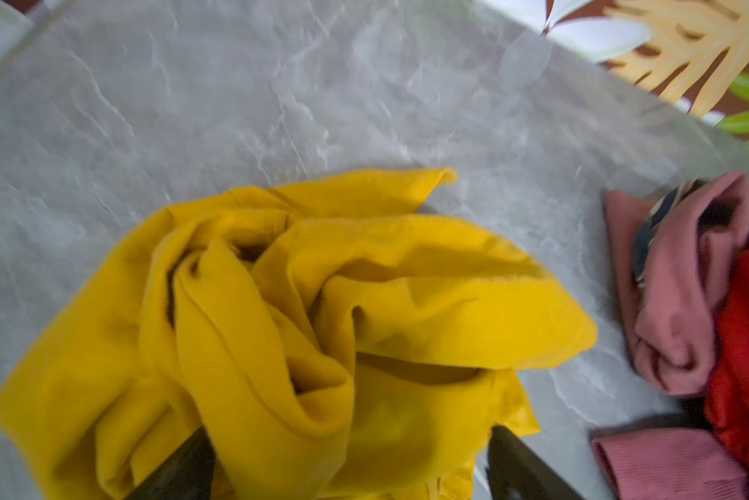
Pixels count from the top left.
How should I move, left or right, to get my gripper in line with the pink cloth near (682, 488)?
Right

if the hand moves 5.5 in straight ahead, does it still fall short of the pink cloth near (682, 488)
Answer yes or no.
No

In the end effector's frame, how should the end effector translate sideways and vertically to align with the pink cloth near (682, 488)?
Right 8.9 in, down 5.1 in

